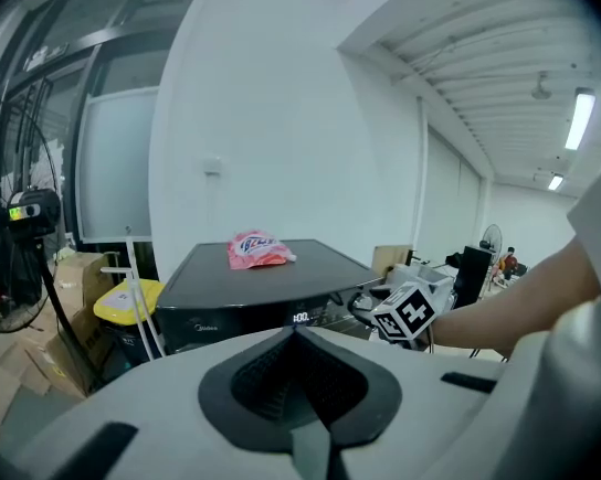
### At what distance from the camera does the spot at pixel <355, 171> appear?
48.0 inches

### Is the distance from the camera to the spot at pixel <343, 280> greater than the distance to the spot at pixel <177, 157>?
No

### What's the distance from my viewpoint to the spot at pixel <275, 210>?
41.6 inches

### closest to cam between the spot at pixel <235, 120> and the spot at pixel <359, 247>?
The spot at pixel <235, 120>

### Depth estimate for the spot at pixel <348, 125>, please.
43.5 inches

